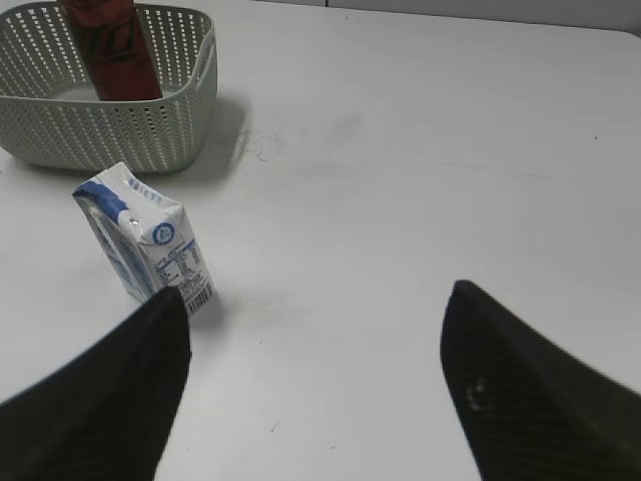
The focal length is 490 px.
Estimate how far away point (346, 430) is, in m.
0.301
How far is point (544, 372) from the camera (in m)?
0.080
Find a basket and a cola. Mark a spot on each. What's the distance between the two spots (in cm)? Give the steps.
Basket: at (121, 124), depth ≈ 37.8 cm
Cola: at (115, 51), depth ≈ 40.0 cm
Offset across the image ≈ 6.4 cm
Depth offset = 40.0 − 37.8 = 2.2 cm
Distance = √(offset across the image² + depth offset²) = √(6.4² + 2.2²) = 6.8 cm
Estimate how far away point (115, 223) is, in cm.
28.4
